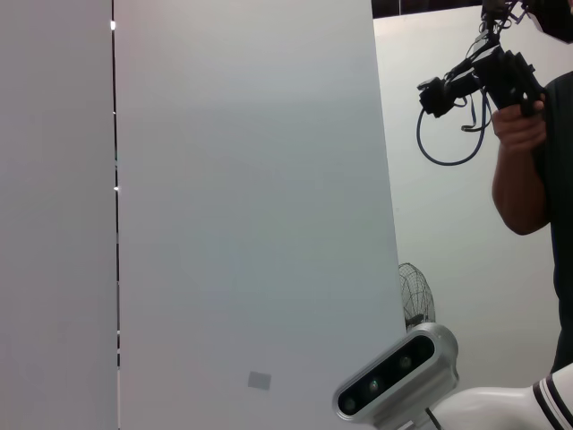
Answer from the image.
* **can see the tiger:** False
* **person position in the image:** x=538, y=169
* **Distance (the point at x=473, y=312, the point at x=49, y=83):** 2.35 m
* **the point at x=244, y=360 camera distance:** 0.77 m
